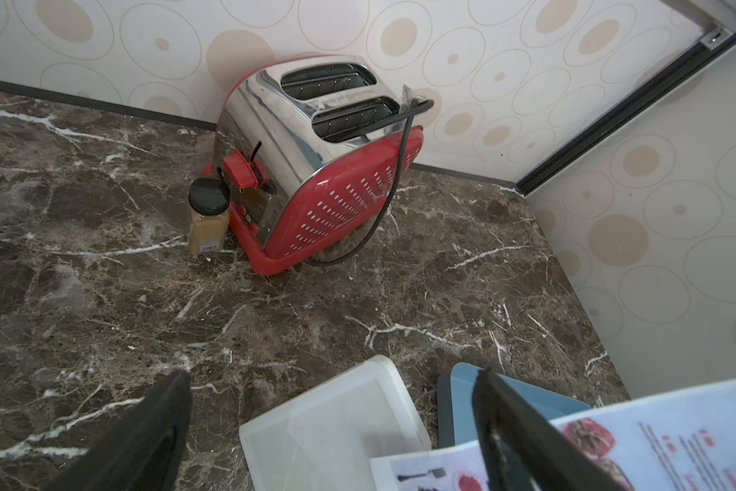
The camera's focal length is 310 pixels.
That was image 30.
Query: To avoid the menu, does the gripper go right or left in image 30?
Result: left
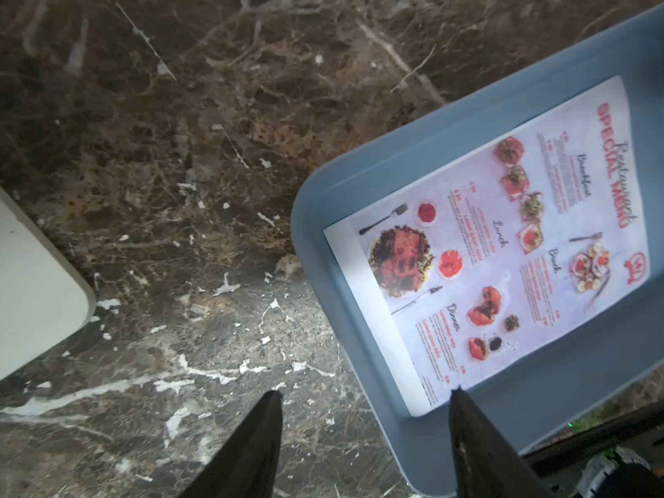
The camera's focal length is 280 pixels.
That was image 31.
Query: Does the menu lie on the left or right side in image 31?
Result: right
